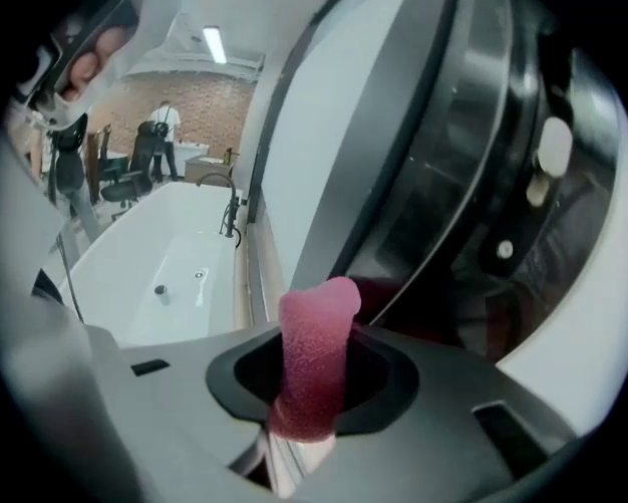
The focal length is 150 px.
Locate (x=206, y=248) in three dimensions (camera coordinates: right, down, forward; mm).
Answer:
(-927, -19, 1142)

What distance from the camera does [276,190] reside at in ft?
2.642

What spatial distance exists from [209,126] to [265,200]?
2939 mm

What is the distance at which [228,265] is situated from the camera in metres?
0.582

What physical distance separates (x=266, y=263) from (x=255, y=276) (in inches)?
5.36

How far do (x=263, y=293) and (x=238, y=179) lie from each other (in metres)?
1.970

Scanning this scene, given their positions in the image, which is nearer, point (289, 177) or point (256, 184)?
point (289, 177)

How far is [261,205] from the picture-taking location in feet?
4.652

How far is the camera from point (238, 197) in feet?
3.201

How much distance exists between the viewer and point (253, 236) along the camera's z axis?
1525 mm

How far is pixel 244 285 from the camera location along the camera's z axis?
1163 mm

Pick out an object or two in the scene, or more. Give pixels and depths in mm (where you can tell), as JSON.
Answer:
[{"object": "drain", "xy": [199, 275], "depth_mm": 928}, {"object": "dark door stile", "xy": [393, 183]}, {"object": "pink cloth", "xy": [316, 342]}]

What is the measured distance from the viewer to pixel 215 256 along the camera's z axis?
1115mm

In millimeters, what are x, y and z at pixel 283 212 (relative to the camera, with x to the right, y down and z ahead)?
(-136, -174, 653)

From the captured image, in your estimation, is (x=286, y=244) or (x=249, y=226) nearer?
(x=286, y=244)

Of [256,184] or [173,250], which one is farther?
[256,184]

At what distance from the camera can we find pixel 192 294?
0.790 m

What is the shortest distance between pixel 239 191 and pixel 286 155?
85.1 cm
